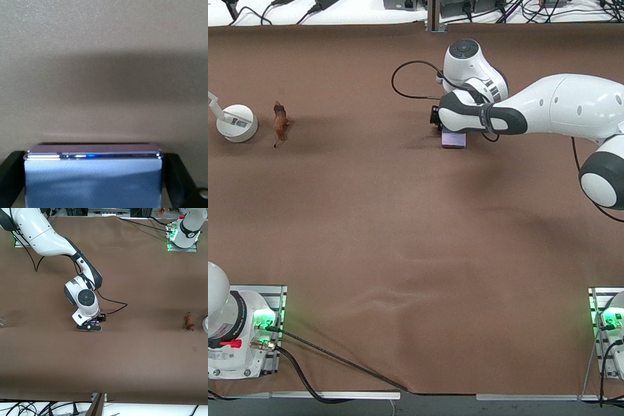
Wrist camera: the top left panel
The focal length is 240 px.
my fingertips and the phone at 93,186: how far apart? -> Around 4 centimeters, I'd say.
